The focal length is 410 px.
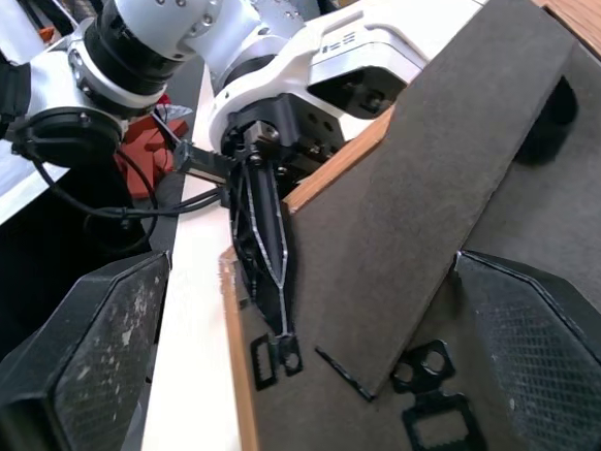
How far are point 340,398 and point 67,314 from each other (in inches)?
3.15

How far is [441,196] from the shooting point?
0.109 m

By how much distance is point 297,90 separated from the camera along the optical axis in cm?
17.7

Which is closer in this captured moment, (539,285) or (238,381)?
(539,285)

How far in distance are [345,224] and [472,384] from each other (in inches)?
2.27

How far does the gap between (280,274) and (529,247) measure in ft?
0.242

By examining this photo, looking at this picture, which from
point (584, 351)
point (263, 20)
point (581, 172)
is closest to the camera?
point (584, 351)

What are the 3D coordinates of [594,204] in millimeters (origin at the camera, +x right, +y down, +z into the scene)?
(70, -5, 98)

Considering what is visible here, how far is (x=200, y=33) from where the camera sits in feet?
0.704

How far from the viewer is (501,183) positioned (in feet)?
0.348

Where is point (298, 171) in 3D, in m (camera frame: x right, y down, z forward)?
(-0.001, -0.023, 0.177)

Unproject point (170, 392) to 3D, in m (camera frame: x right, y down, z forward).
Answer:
(-0.076, 0.099, 0.238)

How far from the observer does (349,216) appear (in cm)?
13.2

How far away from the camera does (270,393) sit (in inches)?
5.29

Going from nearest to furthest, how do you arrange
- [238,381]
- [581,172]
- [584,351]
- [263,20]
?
[584,351]
[581,172]
[238,381]
[263,20]

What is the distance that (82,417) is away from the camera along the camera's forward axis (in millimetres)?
60

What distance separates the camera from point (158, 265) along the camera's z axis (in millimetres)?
96

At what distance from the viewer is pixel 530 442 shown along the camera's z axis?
75 mm

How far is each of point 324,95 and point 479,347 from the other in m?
0.123

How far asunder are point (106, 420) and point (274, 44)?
18.5 cm

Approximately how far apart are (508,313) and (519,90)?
0.057 metres

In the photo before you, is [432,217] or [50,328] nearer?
[50,328]

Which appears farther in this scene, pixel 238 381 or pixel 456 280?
pixel 238 381
